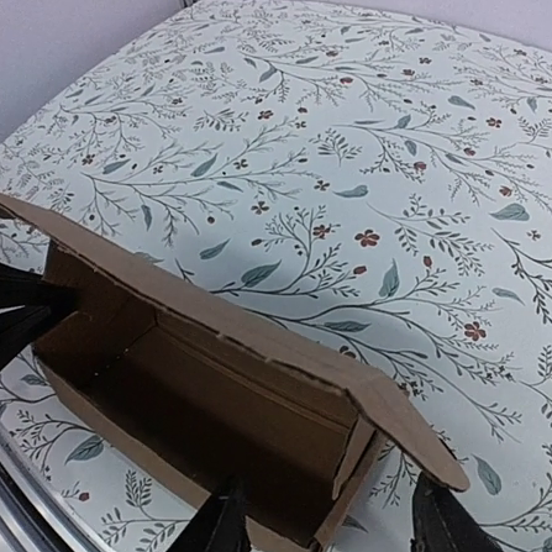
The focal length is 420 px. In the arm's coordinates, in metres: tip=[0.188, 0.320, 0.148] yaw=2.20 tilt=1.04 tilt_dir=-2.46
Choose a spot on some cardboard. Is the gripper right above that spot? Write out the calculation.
Cardboard: pixel (206, 393)
Going straight down, the gripper lands at: (352, 513)
Offset right in the image ≈ -0.087 m
Offset up in the image ≈ 0.074 m
Image right, in the arm's axes = (cos(yaw), sin(yaw)) = (cos(2.20), sin(2.20)) = (-0.589, 0.808)
Image up, in the arm's axes = (-sin(yaw), cos(yaw)) = (-0.808, -0.589)
Move = offset right × image right + offset up × image up = -0.087 × (-0.589, 0.808) + 0.074 × (-0.808, -0.589) = (-0.009, -0.114) m
New position = tip + move = (0.188, 0.320) + (-0.009, -0.114) = (0.179, 0.206) m
Distance to move = √((-0.009)² + (-0.114)²) = 0.114 m
Lined up (within 0.02 m)? 0.114 ≥ 0.02, so no
